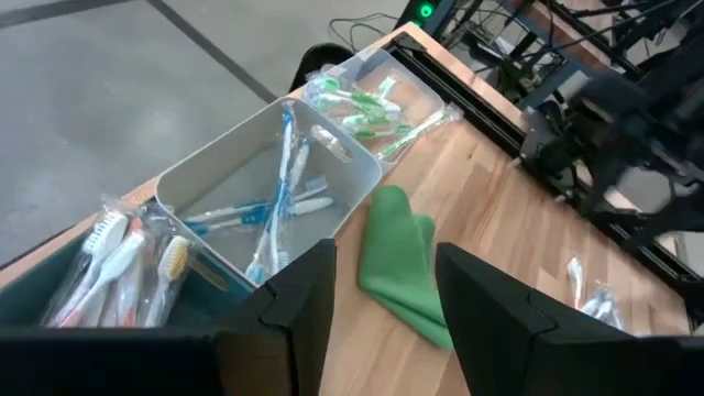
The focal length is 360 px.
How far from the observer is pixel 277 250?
34.5 centimetres

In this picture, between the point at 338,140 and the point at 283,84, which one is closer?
the point at 338,140

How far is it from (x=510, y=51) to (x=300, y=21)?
5.694 ft

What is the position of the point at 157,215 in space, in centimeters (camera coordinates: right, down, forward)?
(-13.9, 1.0, 25.1)

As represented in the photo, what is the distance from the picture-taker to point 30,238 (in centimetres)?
100.5

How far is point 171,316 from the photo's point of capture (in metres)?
0.291

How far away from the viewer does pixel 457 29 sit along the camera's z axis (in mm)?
2600

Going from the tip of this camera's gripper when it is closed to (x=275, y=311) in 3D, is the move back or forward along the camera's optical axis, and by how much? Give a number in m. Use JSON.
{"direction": "back", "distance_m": 0.045}

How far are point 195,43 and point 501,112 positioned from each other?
1.558 meters

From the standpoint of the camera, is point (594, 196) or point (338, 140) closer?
point (594, 196)

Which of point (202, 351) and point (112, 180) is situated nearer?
point (202, 351)

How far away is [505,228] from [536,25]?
1250mm

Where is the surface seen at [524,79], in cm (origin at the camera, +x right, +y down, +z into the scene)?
(126.4, -90.3, 263.2)

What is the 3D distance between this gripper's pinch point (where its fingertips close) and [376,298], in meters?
0.296

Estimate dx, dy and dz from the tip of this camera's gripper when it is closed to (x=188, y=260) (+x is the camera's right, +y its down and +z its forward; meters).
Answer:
(-0.129, 0.023, 0.145)

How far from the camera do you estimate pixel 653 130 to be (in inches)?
10.88

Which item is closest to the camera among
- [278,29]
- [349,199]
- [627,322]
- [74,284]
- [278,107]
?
[74,284]

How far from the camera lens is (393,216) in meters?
0.429

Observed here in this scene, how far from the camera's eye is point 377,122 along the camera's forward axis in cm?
48.0

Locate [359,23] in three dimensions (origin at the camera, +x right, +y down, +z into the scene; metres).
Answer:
(0.035, -1.246, 2.490)

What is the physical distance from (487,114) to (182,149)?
3.741 feet

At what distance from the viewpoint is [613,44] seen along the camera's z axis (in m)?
1.381

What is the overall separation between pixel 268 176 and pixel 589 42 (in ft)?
5.005

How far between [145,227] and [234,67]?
169.8cm

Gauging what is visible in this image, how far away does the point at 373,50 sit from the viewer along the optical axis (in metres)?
0.535

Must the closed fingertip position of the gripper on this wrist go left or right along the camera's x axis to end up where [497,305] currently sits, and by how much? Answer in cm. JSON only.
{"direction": "right", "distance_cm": 1.7}

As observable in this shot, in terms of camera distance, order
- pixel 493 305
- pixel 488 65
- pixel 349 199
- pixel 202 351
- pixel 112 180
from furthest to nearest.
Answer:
1. pixel 488 65
2. pixel 112 180
3. pixel 349 199
4. pixel 493 305
5. pixel 202 351
